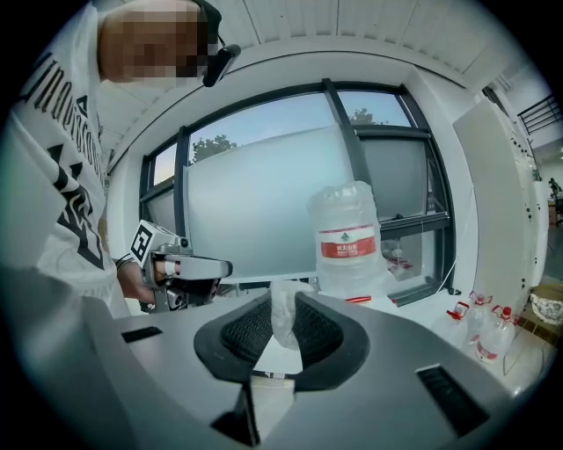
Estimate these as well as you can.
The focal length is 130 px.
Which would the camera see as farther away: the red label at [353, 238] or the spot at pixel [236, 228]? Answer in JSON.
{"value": "spot at pixel [236, 228]"}
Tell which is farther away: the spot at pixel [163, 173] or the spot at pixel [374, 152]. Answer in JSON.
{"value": "spot at pixel [163, 173]"}
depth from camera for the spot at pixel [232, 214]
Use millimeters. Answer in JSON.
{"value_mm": 1151}
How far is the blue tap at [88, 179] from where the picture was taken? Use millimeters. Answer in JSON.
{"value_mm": null}
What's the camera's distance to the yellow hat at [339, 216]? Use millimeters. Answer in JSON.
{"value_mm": null}
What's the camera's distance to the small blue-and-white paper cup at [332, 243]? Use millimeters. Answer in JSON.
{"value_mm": null}
